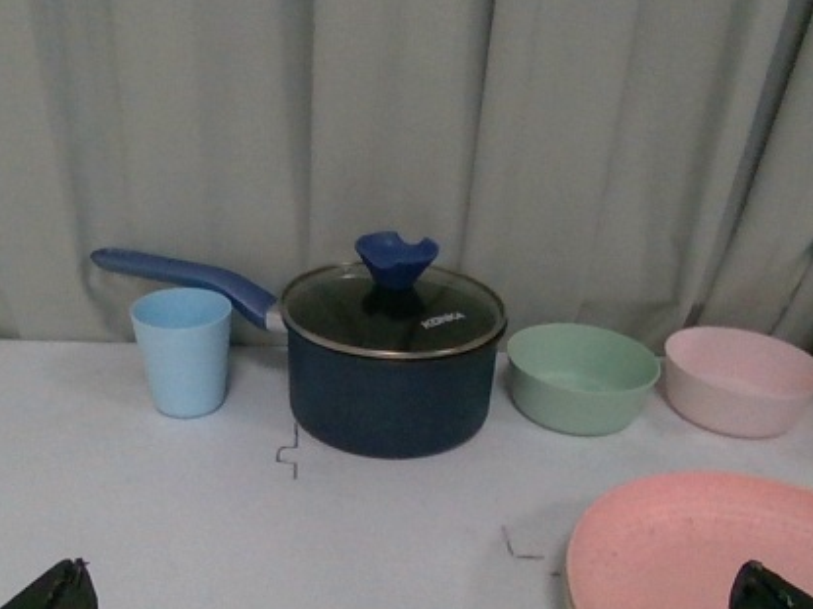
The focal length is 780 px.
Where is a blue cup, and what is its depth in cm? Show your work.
Position in the image: (196, 343)
Endpoints: (181, 288), (181, 416)
Size in pixels = 416 − 288 = 128 px
Physical size ≈ 10.2 cm
Depth = focal length × physical size ÷ size in pixels = 780 × 10.2 ÷ 128 = 62.2 cm
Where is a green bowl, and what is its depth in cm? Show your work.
Position in the image: (571, 392)
Endpoints: (512, 379), (655, 379)
Size in pixels = 655 − 512 = 143 px
Physical size ≈ 11.2 cm
Depth = focal length × physical size ÷ size in pixels = 780 × 11.2 ÷ 143 = 61.1 cm
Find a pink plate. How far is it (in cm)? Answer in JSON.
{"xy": [663, 543], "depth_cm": 47.6}
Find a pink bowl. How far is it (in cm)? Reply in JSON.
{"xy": [749, 371], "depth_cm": 66.4}
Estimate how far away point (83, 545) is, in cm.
49.1
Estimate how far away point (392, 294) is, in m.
0.586
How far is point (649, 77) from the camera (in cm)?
56.8
